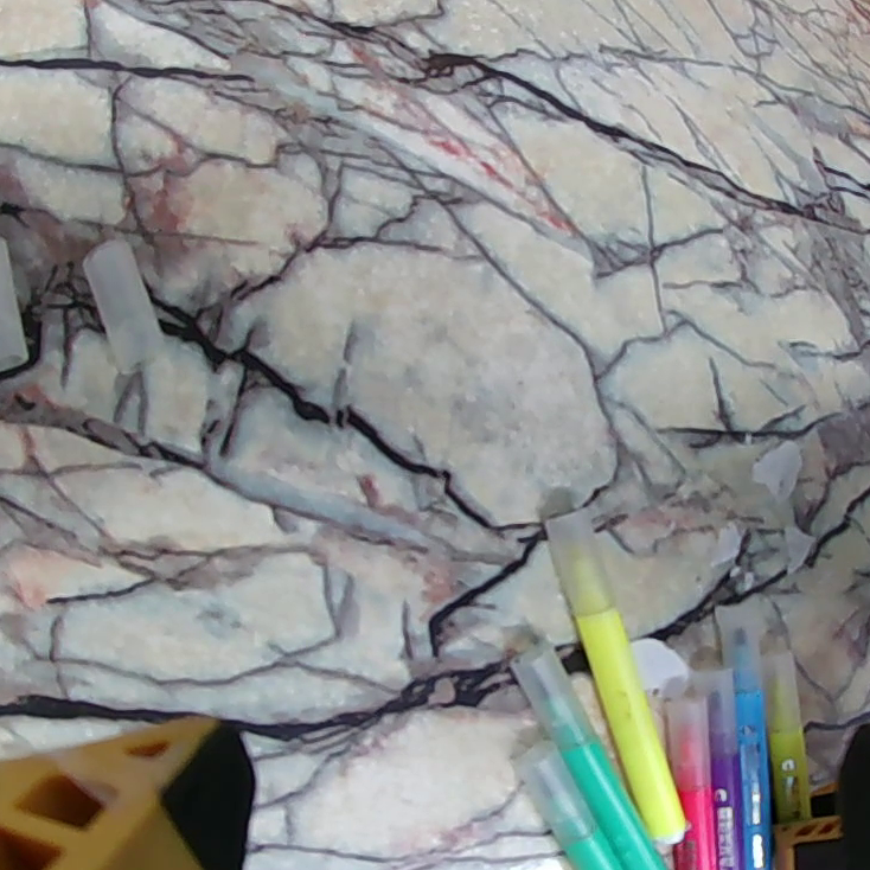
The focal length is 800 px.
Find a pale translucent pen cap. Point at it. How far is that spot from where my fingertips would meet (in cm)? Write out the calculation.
Where the fingertips would meet: at (507, 743), depth ≈ 9.2 cm
Pale translucent pen cap: at (574, 539), depth ≈ 26.8 cm
Ahead = object depth − fingertip depth = 26.8 − 9.2 = 17.6 cm
Right of the fingertips ≈ 1.4 cm
Down from the fingertips ≈ 0.9 cm
Total distance = √(ahead² + right² + down²) = √(17.6² + 1.4² + 0.9²) = 17.7 cm
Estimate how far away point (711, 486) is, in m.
0.32
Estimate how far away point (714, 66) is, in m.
0.40
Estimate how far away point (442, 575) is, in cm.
24.3
